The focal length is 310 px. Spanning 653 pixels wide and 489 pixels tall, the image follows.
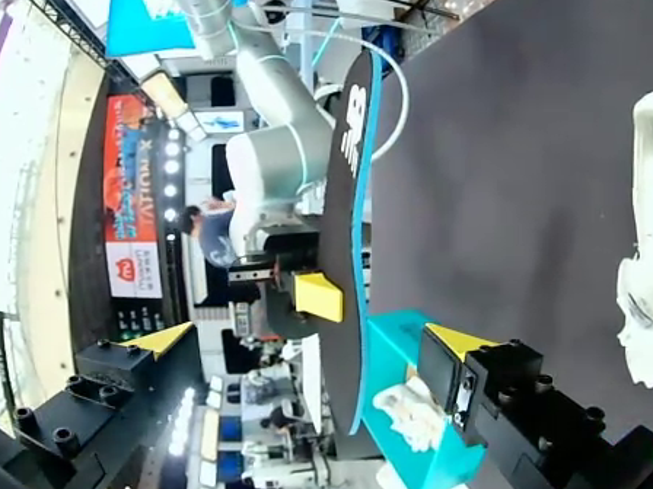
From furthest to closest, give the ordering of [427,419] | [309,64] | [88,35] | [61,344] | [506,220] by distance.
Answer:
[61,344] > [88,35] > [309,64] > [427,419] > [506,220]

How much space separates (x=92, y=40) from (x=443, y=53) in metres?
5.660

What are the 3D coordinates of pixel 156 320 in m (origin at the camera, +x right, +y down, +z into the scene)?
(-3.570, 1.719, 5.733)

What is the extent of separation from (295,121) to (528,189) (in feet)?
1.220

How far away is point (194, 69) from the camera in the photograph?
4500 mm

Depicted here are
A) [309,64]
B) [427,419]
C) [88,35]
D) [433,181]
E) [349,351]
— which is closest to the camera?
[349,351]

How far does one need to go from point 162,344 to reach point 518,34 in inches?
22.56

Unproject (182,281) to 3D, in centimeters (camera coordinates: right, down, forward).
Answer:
(-293.5, 82.0, 585.1)

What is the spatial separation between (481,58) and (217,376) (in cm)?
733.4

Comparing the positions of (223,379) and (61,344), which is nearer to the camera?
(61,344)

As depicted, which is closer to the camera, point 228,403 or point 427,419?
point 427,419

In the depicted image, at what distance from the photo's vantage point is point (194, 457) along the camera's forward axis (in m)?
4.652

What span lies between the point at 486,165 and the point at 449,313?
0.319 meters

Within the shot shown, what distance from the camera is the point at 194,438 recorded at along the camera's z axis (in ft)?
16.146

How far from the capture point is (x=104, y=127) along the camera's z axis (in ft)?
15.372

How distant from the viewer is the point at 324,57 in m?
3.692

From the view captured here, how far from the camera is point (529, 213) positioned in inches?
15.76

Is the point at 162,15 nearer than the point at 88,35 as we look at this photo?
Yes

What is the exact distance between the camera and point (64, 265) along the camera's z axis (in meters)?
3.850

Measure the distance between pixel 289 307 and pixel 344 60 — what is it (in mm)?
3392

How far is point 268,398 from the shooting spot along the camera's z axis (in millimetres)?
5695

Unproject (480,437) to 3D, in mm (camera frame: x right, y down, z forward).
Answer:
(40, 50, 60)

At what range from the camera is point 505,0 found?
1.088 feet
